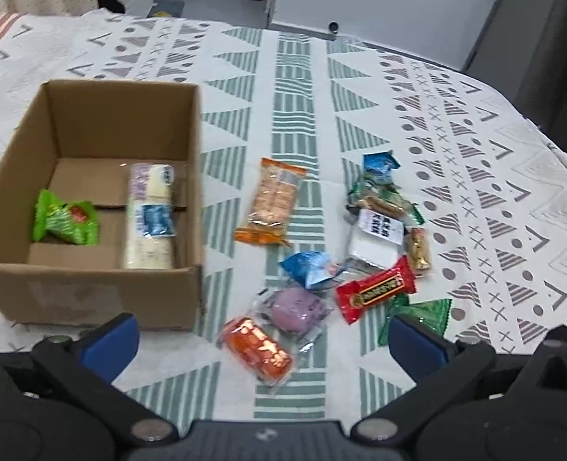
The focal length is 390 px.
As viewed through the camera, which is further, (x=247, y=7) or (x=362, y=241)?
(x=247, y=7)

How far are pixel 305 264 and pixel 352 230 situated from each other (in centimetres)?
7.0

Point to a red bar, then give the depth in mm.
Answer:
(376, 289), 318 mm

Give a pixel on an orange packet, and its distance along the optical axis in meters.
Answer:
[257, 346], 0.276 meters

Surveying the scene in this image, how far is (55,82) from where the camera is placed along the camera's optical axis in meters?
0.294

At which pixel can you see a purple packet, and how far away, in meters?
(296,310), 0.294 meters

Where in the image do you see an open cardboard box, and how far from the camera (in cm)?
(84, 289), 20.4 cm

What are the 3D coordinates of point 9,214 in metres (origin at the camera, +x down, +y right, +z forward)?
(-0.012, -0.212, 0.244)

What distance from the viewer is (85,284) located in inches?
7.92

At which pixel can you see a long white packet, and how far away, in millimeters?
(149, 216), 297 millimeters

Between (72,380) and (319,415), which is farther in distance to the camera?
(319,415)

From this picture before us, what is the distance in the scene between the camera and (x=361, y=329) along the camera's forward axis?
1.045ft

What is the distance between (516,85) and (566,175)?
3.154 ft

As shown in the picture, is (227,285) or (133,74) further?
(133,74)

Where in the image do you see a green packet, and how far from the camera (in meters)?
[66, 224], 0.290 meters

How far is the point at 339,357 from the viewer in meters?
0.300

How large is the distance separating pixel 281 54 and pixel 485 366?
0.597 m

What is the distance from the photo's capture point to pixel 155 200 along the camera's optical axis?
0.309 m

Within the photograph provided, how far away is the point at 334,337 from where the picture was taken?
310 mm

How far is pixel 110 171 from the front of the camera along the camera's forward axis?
1.181ft

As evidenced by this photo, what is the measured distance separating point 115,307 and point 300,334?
141mm

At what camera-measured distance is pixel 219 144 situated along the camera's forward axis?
42.4 cm

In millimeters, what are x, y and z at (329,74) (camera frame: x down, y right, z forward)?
(-242, 73, 562)
